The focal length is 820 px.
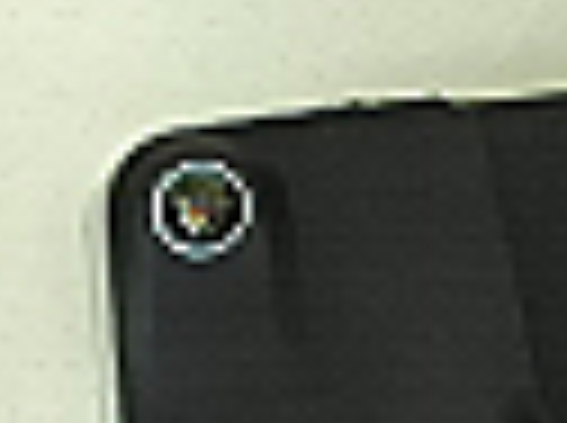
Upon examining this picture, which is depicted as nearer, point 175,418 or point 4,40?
point 175,418

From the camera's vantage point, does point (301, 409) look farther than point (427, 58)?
No

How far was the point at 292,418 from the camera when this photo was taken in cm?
43.2

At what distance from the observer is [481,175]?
47.3cm

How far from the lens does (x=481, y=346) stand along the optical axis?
44.2 centimetres

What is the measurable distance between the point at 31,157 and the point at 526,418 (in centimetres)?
48.9

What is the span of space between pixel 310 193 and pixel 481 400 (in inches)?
5.84

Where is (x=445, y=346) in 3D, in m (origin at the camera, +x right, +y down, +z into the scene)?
(0.089, 0.074, 0.442)

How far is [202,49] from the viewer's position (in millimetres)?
768

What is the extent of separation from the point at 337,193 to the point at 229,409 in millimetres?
132

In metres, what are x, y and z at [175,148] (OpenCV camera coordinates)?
(-0.058, -0.035, 0.460)

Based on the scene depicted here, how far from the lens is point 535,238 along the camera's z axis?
499mm

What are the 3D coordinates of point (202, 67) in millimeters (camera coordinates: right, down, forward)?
(-72, -132, 764)

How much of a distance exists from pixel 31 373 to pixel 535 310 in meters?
0.428

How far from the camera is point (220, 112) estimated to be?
2.474ft

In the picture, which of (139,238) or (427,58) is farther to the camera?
(427,58)

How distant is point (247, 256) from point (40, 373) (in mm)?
328

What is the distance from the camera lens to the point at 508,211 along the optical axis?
1.656 feet

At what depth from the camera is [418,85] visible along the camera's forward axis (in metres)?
0.784

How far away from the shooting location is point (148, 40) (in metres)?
0.764

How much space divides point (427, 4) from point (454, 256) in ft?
1.380
